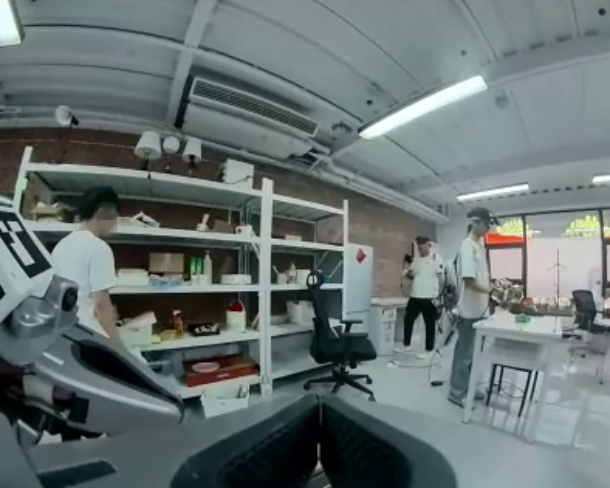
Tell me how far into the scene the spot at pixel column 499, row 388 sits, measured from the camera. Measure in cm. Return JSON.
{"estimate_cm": 150.1}
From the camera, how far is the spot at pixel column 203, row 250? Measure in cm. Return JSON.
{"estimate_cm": 233.4}
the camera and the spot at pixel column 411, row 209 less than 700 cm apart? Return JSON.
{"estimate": true}
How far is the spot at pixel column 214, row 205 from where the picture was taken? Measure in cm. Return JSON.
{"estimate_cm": 244.9}
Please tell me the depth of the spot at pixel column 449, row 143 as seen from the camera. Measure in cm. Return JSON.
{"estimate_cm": 269.7}
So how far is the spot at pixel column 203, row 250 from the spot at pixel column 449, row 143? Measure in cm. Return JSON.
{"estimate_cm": 326.4}
